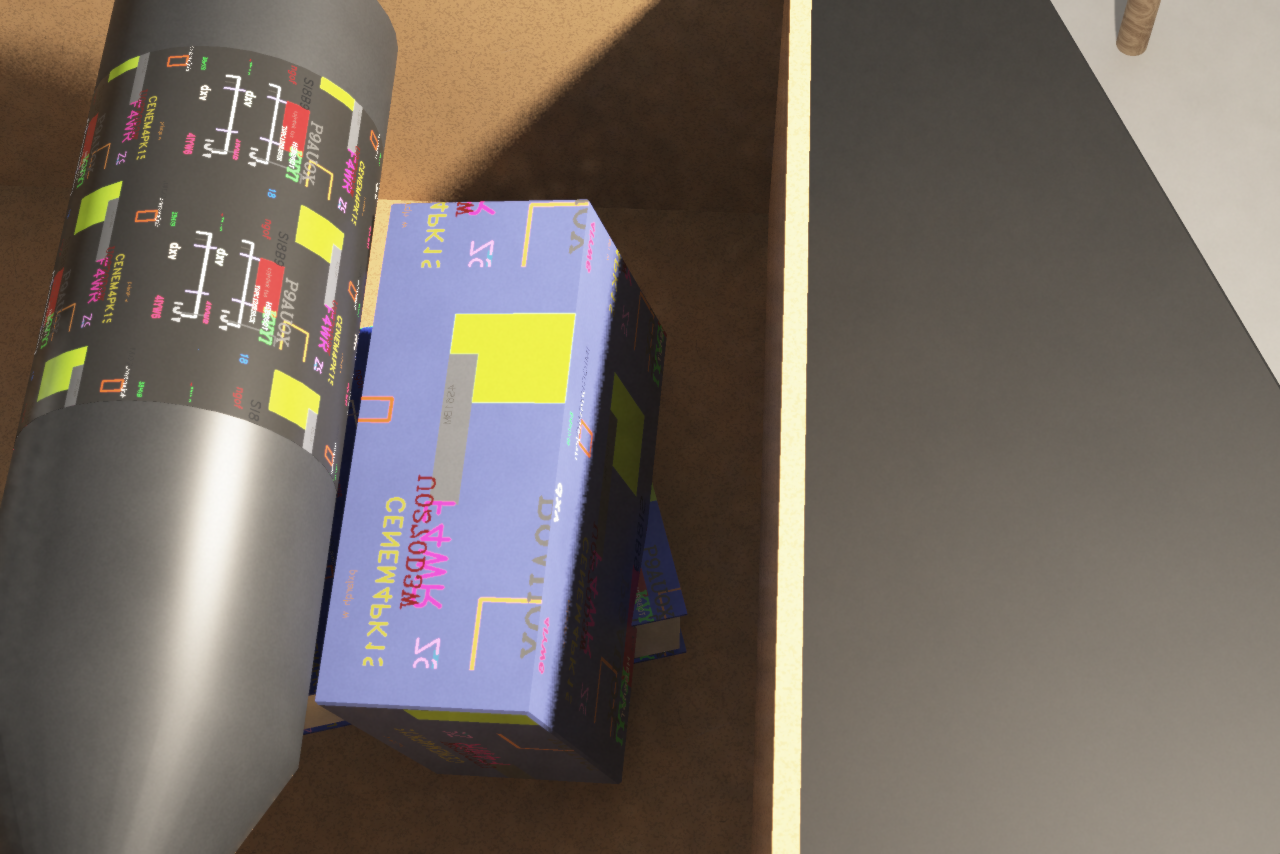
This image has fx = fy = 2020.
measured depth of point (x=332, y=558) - 25 in.
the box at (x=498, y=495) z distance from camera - 22 in.
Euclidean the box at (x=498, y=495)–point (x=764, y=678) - 4 in.
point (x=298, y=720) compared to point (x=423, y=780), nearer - Point (x=298, y=720).
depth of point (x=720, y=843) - 24 in.
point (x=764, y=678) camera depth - 22 in.
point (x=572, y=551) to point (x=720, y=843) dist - 5 in.
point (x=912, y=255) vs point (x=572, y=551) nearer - Point (x=572, y=551).
